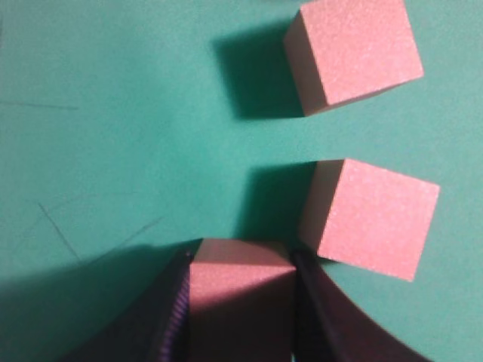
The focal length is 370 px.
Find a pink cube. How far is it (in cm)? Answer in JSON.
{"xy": [242, 280], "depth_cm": 10.5}
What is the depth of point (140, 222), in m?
0.13
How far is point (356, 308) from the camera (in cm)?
8.4
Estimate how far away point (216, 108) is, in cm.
13.5
